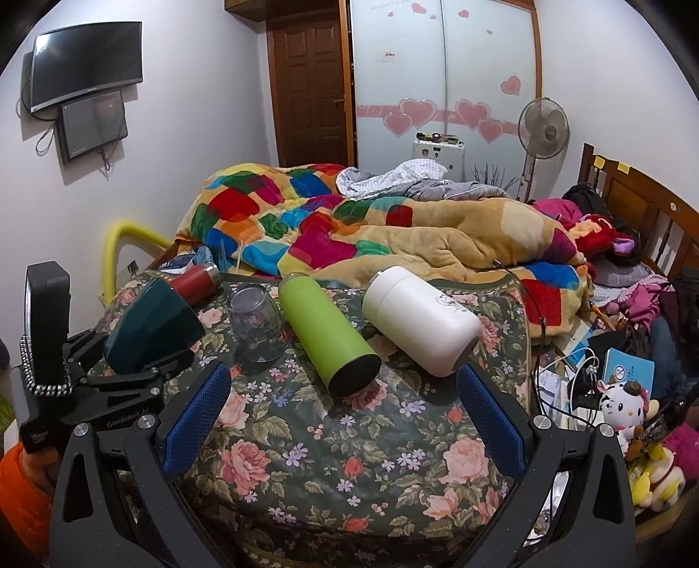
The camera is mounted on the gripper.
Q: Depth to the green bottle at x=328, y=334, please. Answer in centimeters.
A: Roughly 28.6 cm.
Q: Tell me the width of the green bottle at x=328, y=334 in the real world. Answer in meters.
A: Roughly 0.061 m.
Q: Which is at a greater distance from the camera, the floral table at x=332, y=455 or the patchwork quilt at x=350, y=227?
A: The patchwork quilt.
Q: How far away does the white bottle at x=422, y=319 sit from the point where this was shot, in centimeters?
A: Roughly 27.3 cm.
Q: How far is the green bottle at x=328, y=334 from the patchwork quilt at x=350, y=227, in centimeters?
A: Roughly 53.2 cm.
